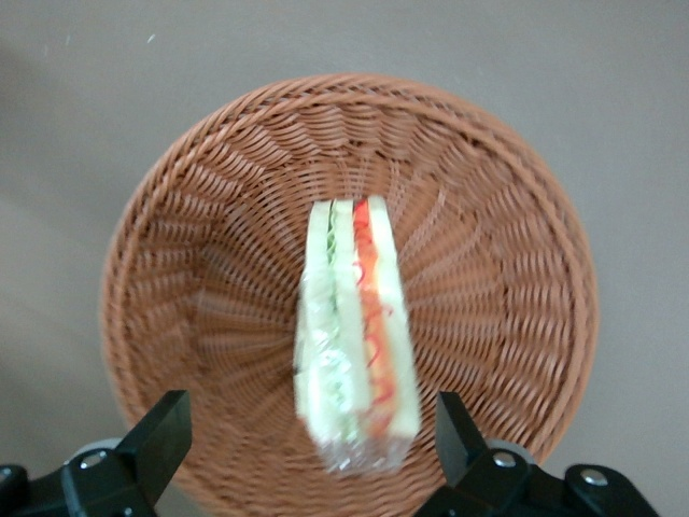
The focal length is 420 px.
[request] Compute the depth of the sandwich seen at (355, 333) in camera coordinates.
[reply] Looking through the camera, the sandwich seen at (355, 333) is about 19.6 centimeters away.
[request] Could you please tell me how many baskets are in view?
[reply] There is one basket.
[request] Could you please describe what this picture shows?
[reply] A wrapped sandwich with white bread and green and red fillings lies in a round brown wicker basket on a grey surface, with two black gripper fingers at the bottom edge.
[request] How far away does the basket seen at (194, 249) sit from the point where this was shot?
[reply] In camera coordinates, the basket seen at (194, 249) has a depth of 27.7 centimeters.
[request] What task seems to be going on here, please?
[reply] Picking or placing a wrapped sandwich
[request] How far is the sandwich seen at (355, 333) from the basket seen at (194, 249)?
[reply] The straight-line distance between the sandwich seen at (355, 333) and the basket seen at (194, 249) is 13.9 centimeters.
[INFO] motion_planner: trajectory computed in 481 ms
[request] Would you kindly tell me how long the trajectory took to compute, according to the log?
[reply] The trajectory took 481 ms to compute.
